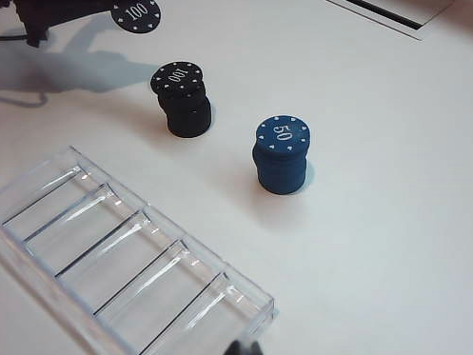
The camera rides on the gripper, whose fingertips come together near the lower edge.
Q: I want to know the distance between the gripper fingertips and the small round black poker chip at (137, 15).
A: approx. 13.2 inches
